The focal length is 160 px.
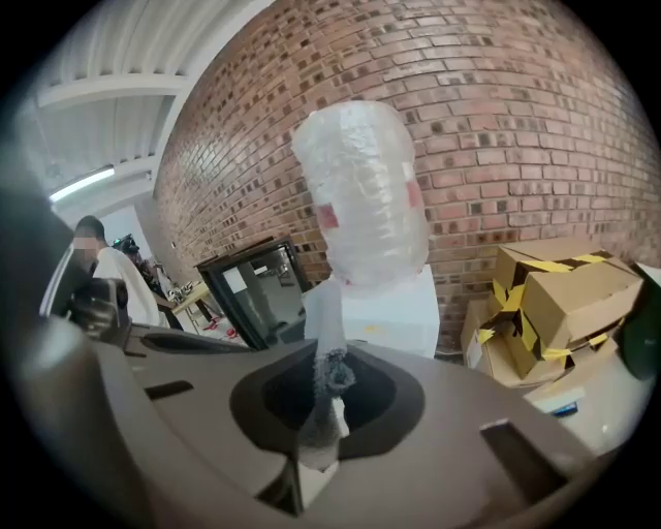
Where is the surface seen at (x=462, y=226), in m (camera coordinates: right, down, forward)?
(0.480, -0.133, 0.465)

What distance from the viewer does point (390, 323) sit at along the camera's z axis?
1.084 ft

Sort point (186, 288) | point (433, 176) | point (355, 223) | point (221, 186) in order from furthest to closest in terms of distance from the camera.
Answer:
point (186, 288) > point (221, 186) > point (433, 176) > point (355, 223)

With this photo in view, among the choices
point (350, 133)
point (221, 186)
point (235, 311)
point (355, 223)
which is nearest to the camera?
point (350, 133)

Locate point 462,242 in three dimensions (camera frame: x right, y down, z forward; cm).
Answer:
(49.9, -7.9, 48.9)

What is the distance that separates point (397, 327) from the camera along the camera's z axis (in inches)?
12.89

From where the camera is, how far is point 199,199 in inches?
41.79

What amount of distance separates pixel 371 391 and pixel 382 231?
283 millimetres

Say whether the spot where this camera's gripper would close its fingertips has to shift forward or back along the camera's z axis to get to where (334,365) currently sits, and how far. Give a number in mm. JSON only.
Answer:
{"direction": "back", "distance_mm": 23}

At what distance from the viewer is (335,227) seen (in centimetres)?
33.4

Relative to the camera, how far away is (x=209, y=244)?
1.30 m

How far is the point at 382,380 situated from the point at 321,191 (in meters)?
0.32

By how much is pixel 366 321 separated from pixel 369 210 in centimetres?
25.5

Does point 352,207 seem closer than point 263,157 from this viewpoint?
Yes

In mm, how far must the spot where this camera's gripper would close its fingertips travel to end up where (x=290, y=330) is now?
810

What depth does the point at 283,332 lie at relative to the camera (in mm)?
791

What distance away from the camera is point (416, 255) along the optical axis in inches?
13.71

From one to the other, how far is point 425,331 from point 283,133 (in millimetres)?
877

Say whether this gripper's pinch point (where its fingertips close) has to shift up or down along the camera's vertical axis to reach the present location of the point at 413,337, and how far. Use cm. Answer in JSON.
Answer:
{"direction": "down", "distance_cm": 12.2}

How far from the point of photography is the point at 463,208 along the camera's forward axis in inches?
17.17

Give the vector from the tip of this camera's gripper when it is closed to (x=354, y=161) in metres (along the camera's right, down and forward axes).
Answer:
(0.048, -0.230, 0.136)

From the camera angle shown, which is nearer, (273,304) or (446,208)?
(446,208)

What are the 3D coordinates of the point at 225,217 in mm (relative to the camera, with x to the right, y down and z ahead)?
(-770, -333, 989)

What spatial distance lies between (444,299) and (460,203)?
42.5 centimetres

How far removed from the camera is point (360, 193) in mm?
272

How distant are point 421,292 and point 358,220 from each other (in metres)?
0.25

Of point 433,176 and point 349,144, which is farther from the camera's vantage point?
point 433,176
